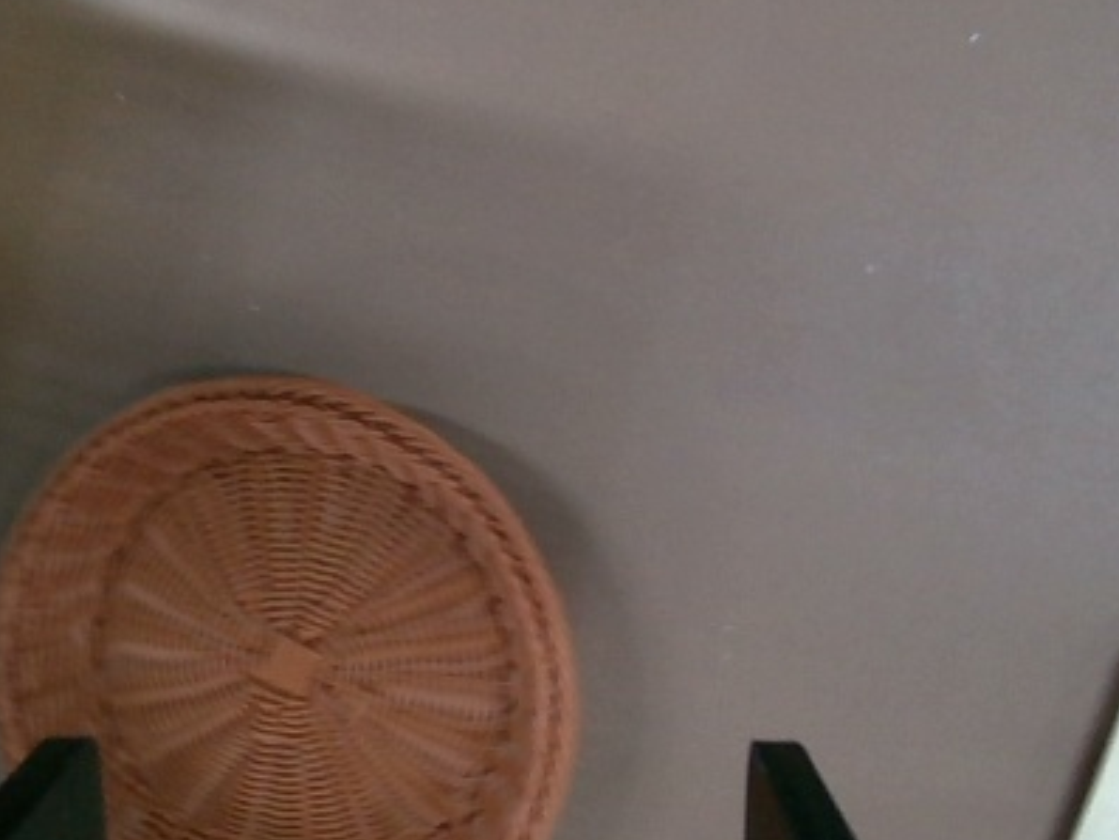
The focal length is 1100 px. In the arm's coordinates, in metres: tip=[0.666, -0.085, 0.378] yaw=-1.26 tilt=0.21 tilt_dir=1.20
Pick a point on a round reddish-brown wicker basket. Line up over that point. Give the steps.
Round reddish-brown wicker basket: at (266, 587)
Where the gripper would land: (612, 482)
Gap right in the image: about -0.173 m
Gap up in the image: about -0.052 m
Image right, in the arm's axes = (cos(yaw), sin(yaw)) = (cos(-1.26), sin(-1.26)) = (0.306, -0.952)
Image up, in the arm's axes = (-sin(yaw), cos(yaw)) = (0.952, 0.306)
Move = gap right * image right + gap up * image up = -0.173 * (0.306, -0.952) + (-0.052) * (0.952, 0.306) = (-0.102, 0.149) m
Goal = tip + move = (0.666, -0.085) + (-0.102, 0.149) = (0.564, 0.064) m
Distance to move = sqrt((-0.102)^2 + 0.149^2) = 0.181 m
Lined up before moving (within 0.02 m)? 0.181 >= 0.02, so no
